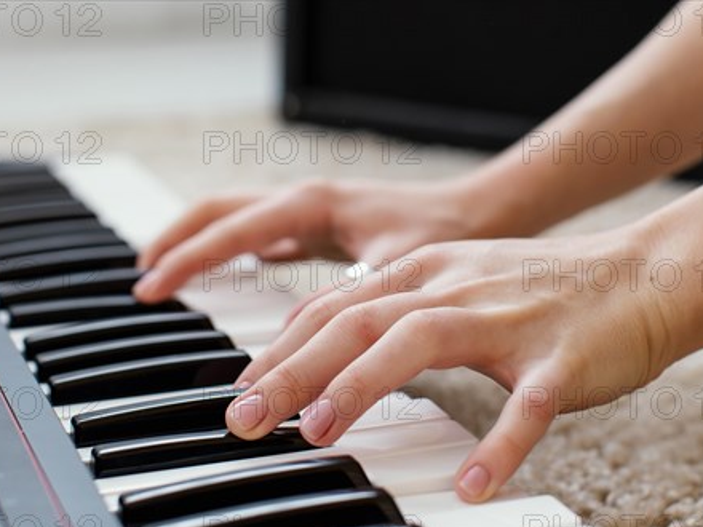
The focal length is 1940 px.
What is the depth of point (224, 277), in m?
0.851
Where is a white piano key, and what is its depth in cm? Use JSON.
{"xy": [366, 420], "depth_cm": 67.3}
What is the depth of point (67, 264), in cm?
83.6
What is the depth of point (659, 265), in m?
0.693
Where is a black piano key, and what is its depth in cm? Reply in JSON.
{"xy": [242, 489], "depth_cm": 61.1}
